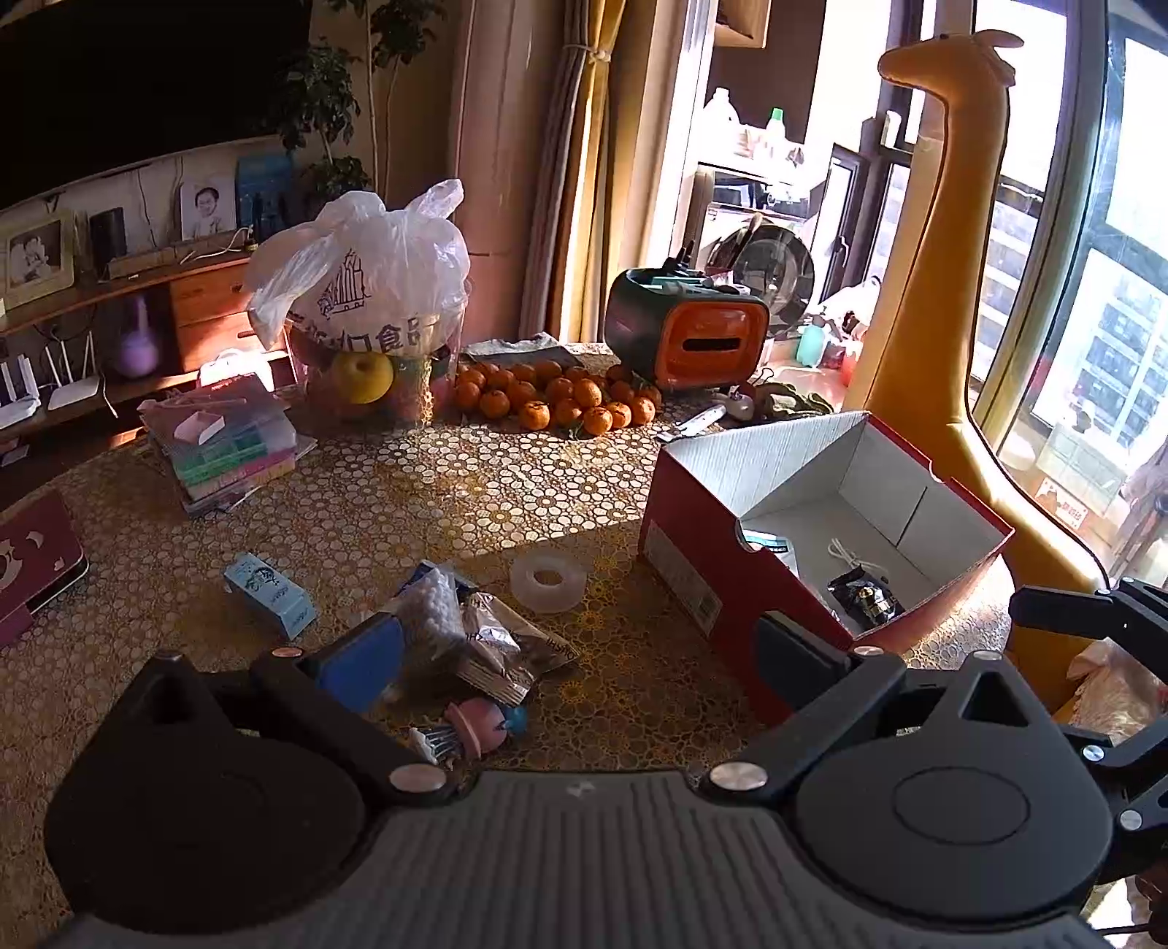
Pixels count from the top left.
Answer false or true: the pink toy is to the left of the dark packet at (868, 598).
true
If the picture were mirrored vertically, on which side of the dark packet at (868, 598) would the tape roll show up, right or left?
left
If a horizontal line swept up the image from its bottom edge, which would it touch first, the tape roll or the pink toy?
the pink toy
